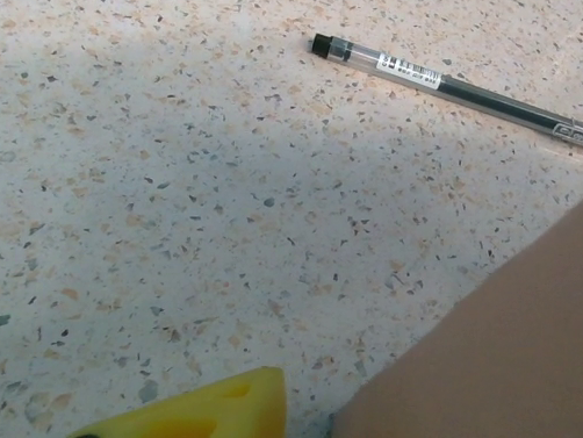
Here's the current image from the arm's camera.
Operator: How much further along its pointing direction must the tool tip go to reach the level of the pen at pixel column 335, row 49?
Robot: 12.0 cm or so.
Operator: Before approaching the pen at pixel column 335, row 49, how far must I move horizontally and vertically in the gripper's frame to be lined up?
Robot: Shift 0.9 cm to the left and 5.4 cm up.
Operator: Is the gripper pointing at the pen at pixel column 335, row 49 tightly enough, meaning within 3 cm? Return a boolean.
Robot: false
